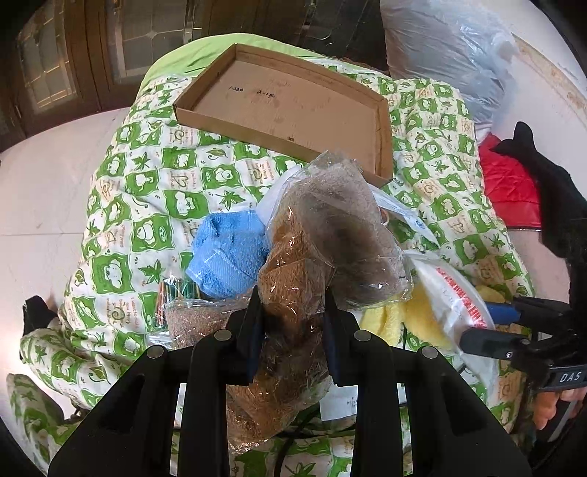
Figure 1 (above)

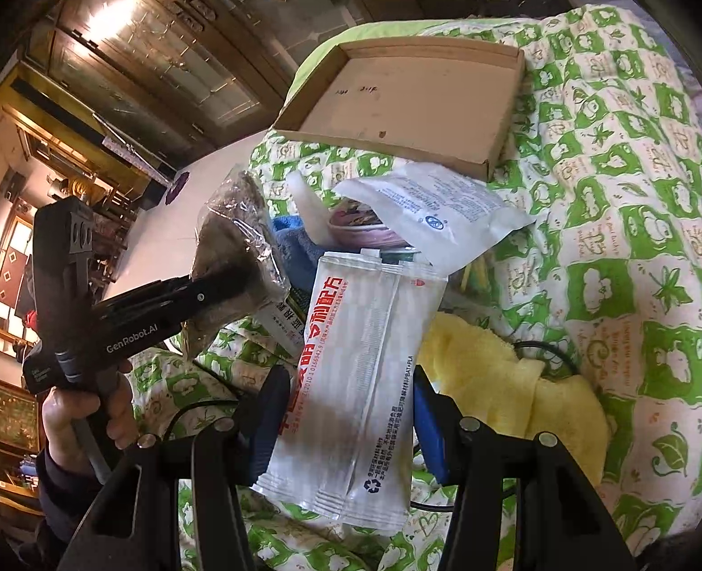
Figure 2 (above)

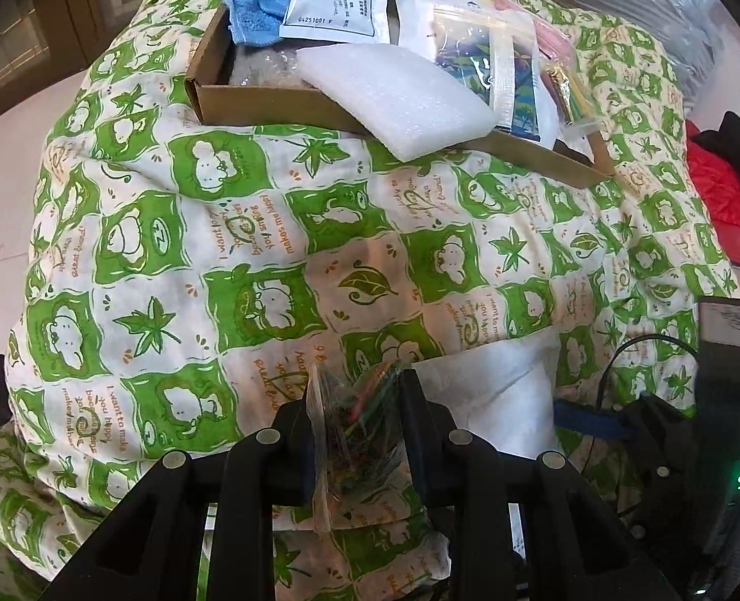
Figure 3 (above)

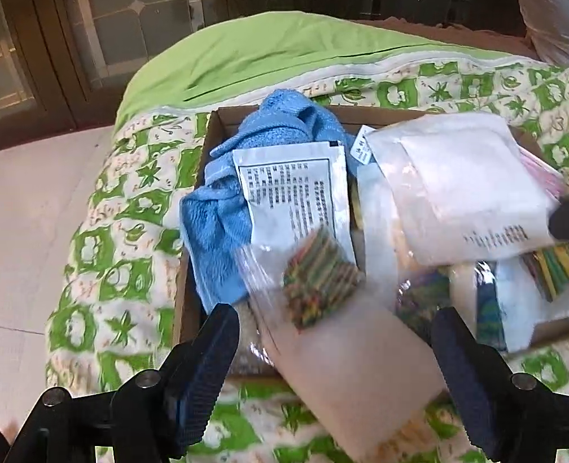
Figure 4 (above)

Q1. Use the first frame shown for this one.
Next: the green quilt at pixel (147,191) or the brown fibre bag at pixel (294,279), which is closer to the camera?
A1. the brown fibre bag

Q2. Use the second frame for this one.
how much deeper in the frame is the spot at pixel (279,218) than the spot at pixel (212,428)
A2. 9.3 in

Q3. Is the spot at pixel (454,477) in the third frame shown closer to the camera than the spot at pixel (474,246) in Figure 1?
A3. yep

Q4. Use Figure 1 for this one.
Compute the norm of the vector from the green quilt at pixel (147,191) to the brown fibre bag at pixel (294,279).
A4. 7.9 in

